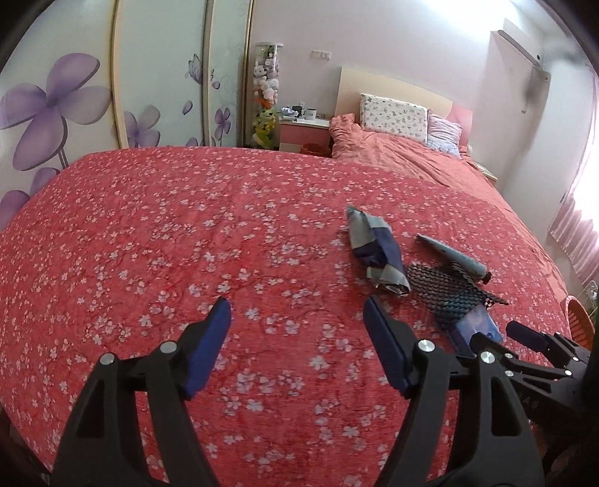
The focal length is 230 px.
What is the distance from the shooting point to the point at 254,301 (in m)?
0.18

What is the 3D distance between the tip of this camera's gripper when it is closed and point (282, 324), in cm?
4.7

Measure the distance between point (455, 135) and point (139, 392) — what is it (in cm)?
256.9

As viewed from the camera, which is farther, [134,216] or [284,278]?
[134,216]

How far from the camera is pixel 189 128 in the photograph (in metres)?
1.12

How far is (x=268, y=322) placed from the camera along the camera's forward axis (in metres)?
0.17

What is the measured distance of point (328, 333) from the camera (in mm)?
167

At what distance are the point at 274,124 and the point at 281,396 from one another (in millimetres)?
2060

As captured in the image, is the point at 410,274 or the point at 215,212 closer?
the point at 410,274

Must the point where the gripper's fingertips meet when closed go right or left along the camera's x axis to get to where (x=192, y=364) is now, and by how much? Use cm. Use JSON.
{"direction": "left", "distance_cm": 3.7}

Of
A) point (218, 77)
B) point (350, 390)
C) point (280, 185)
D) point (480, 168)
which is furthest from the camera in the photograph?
point (480, 168)

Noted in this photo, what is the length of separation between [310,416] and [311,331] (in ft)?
0.21

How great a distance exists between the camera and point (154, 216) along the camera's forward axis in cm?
24.2

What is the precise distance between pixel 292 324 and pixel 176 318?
91 mm

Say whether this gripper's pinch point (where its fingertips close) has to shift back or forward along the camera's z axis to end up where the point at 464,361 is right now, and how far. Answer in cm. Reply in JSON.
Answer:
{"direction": "back", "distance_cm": 6.4}

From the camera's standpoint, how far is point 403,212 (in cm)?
31.1

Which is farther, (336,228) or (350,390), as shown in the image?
(336,228)

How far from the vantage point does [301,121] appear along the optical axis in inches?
67.45

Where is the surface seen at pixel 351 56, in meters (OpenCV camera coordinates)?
(0.467, -1.691, 1.508)

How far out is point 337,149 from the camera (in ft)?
4.40

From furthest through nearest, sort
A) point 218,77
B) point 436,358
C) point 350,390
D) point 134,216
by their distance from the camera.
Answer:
point 218,77, point 134,216, point 350,390, point 436,358

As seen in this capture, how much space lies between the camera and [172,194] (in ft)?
0.92

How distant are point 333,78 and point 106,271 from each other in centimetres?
220.6

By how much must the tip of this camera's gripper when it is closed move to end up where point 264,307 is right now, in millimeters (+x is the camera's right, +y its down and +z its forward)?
(-28, 14, 47)

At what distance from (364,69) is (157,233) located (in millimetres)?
2212

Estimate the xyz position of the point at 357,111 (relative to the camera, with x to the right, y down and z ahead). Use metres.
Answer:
(0.517, -1.203, 1.769)

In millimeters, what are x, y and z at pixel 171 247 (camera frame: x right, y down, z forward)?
(-130, 2, 209)
